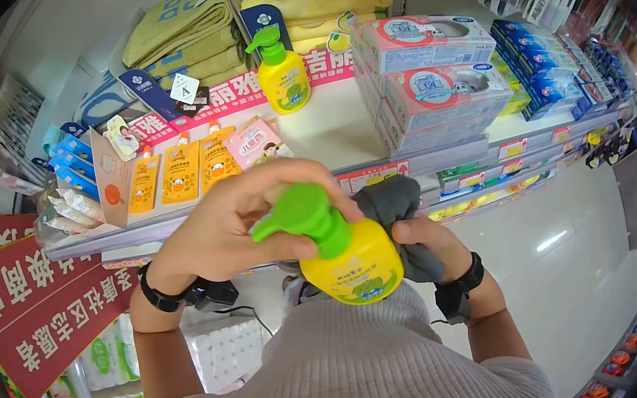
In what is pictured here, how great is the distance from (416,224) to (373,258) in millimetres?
40

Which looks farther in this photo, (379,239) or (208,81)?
(208,81)

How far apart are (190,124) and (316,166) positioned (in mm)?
362

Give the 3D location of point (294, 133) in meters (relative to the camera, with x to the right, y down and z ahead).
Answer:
(-0.036, -0.100, 0.370)

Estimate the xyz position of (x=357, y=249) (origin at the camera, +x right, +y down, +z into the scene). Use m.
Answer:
(0.025, 0.032, 0.158)

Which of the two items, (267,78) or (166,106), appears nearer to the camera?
(267,78)

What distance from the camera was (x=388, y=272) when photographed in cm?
18.9

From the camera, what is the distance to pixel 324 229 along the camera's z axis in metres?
0.141

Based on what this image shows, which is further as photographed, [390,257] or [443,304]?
[443,304]

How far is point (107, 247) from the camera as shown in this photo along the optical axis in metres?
0.410

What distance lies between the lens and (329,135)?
0.363 meters

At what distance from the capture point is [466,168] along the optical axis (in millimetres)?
545

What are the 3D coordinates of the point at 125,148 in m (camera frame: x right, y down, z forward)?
(-0.359, -0.091, 0.355)

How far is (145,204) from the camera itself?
370 millimetres

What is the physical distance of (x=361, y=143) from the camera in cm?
35.2

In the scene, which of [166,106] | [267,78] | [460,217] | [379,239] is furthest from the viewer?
[460,217]

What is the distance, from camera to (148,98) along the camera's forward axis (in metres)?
0.301

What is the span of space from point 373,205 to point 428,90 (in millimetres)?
152

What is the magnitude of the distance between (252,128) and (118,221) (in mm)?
312

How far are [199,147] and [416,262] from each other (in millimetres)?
368

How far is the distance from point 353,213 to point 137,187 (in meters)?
0.430

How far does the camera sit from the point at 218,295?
22.2 centimetres

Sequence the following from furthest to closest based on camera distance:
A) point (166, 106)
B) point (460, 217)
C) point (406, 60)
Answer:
point (460, 217) → point (166, 106) → point (406, 60)
